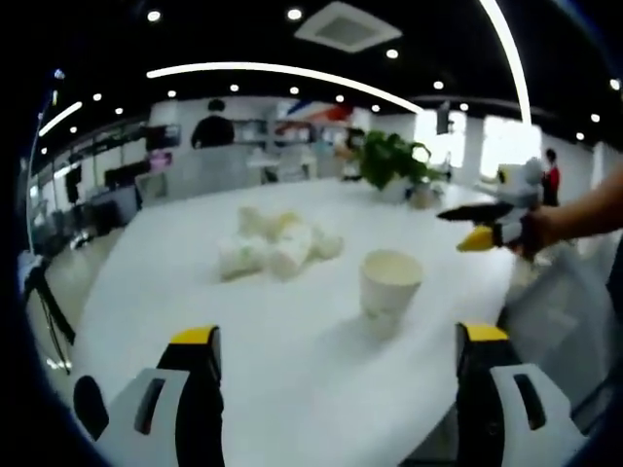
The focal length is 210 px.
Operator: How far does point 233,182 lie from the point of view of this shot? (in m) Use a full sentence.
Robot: Along the camera's viewing axis, point 233,182 is 1.051 m out.
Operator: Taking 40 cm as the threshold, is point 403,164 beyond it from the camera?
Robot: yes
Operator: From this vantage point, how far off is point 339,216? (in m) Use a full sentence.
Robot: Looking through the camera, point 339,216 is about 0.652 m away.
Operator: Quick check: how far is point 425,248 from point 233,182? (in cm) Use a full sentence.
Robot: As the crow flies, point 425,248 to point 233,182 is 104.3 cm.
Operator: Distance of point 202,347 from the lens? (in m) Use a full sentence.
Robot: Point 202,347 sits 0.072 m from the camera.
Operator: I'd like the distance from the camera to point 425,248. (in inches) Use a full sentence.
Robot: Relative to the camera, point 425,248 sits at a depth of 18.4 in.
